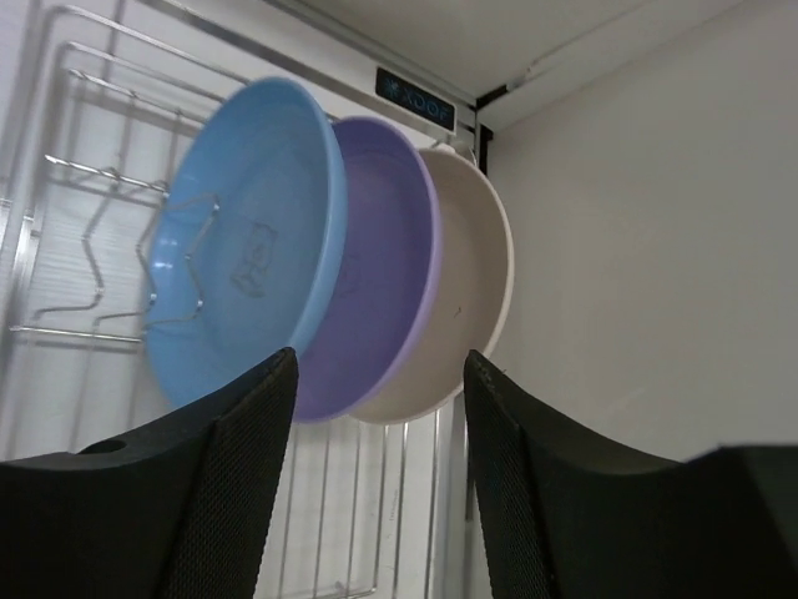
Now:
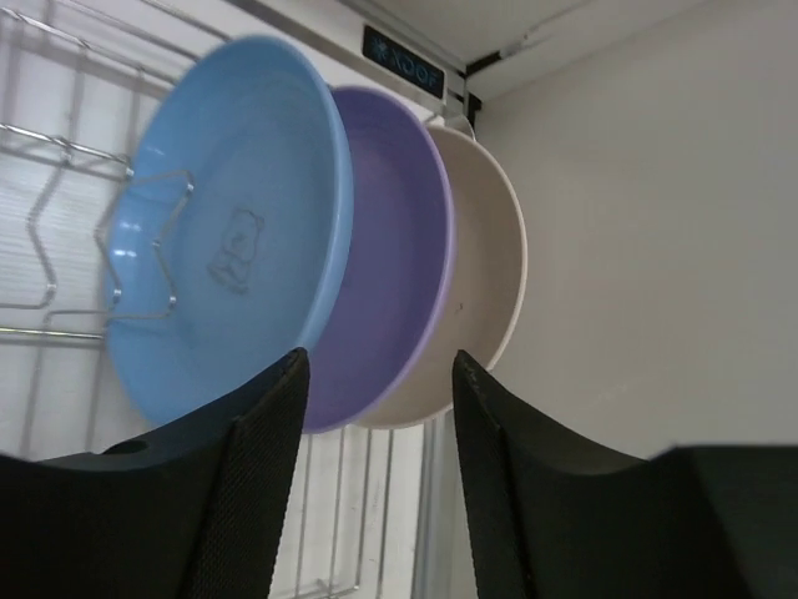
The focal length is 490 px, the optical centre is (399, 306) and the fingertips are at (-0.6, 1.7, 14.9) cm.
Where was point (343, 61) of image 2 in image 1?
[354, 99]
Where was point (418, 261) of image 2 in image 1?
[410, 266]
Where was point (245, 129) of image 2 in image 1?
[262, 156]
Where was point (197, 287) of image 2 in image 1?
[222, 293]
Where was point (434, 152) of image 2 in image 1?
[423, 170]
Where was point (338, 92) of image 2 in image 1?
[342, 123]
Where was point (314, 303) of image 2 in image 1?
[306, 306]
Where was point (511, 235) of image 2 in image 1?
[498, 242]
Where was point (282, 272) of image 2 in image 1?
[291, 276]
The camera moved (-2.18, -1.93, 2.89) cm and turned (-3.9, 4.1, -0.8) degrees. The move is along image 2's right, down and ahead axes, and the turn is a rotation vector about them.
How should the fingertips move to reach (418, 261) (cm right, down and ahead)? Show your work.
Same point in image 1: (410, 266)
Lens distortion: small
Without the rotation = (410, 266) rotated by (3.9, -4.1, 0.8) degrees = (376, 232)
Shift in x = 376 - 418 = -42 px
Pixels from centre = 376 - 399 = -23 px
Depth = (focal length * move right - pixels from centre * move ahead) / shift = (490 * (-2.18) - (-23) * 2.89) / (-42) = (-1068.2 - (-66.47)) / (-42) = -1001.73 / (-42) = 23.9 cm
Right of the camera = (x - centre x) * depth / focal length = (418 - 399) * 23.9 / 490 = 0.9 cm
Down from the camera = (y - centre y) * depth / focal length = (261 - 306) * 23.9 / 490 = -2.2 cm
From the fingertips = (right, down, depth) - fingertips = (0.9, -2.2, 23.9) - (-0.6, 1.7, 14.9) = (1.5, -3.9, 9.0) cm
Between the fingers? no
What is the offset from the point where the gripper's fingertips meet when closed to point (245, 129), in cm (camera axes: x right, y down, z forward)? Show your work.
Same point in image 1: (262, 156)
Lens distortion: small
Without the rotation = (262, 156) rotated by (3.9, -4.1, 0.8) degrees = (222, 112)
Shift in x = 222 - 245 = -23 px
Pixels from centre = 222 - 399 = -177 px
Depth = (focal length * move right - pixels from centre * move ahead) / shift = (490 * (-2.18) - (-177) * 2.89) / (-23) = (-1068.2 - (-511.53)) / (-23) = -556.67 / (-23) = 24.2 cm
Right of the camera = (x - centre x) * depth / focal length = (245 - 399) * 24.2 / 490 = -7.6 cm
Down from the camera = (y - centre y) * depth / focal length = (129 - 306) * 24.2 / 490 = -8.7 cm
From the fingertips = (right, down, depth) - fingertips = (-7.6, -8.7, 24.2) - (-0.6, 1.7, 14.9) = (-7.0, -10.4, 9.3) cm
Between the fingers? no
